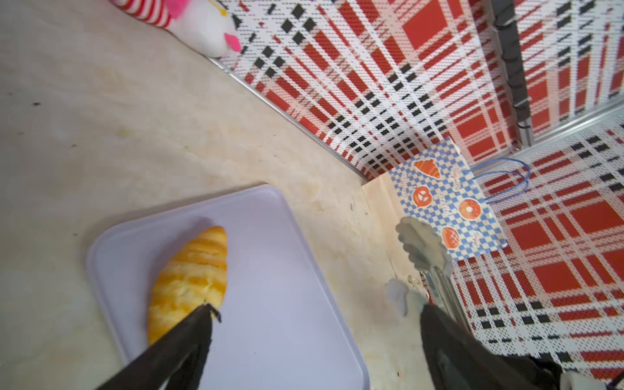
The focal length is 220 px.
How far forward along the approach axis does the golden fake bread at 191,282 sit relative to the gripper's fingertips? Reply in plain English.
Along the gripper's pointing direction, the golden fake bread at 191,282 lies ahead of the fingertips by 9.5 centimeters.
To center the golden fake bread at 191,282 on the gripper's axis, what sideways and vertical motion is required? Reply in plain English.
To center the golden fake bread at 191,282 on the tool axis, the gripper moves 12.0 centimeters left and 8.2 centimeters down.
